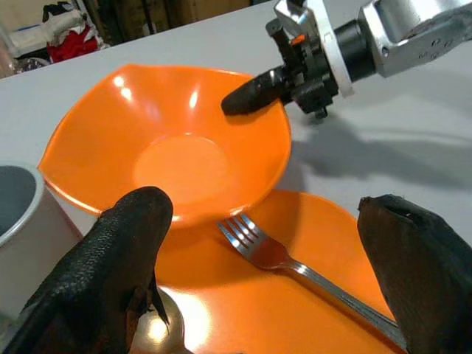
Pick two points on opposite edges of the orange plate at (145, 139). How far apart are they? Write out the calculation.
Real size: about 18.8 cm
Edges: (60, 123), (285, 166)
Size in the image = sqrt((285 - 60)^2 + (166 - 123)^2) = 229 px
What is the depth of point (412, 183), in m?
0.289
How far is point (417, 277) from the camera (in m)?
0.071
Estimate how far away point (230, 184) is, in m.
0.275
